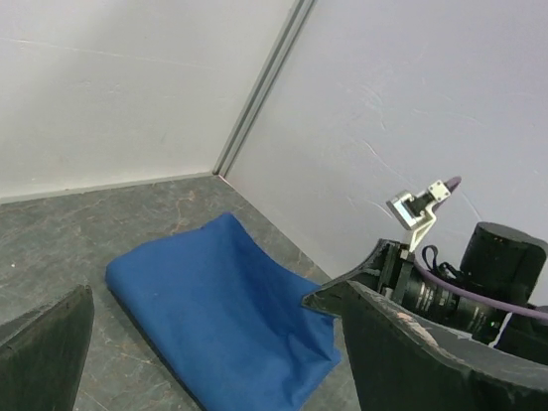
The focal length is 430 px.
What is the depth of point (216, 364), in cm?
52.0
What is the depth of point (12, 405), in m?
0.090
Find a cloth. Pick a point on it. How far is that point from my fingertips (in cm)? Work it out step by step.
Where the fingertips would meet: at (215, 293), depth: about 14.9 cm
Cloth: at (209, 297), depth: about 60.8 cm
Ahead = object depth - fingertip depth = 60.8 - 14.9 = 45.9 cm
Right of the fingertips: about -1.4 cm
Down from the fingertips: about 6.3 cm
Straight-line distance = sqrt(ahead^2 + right^2 + down^2) = sqrt(45.9^2 + (-1.4)^2 + 6.3^2) = 46.4 cm
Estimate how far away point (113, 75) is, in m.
0.665
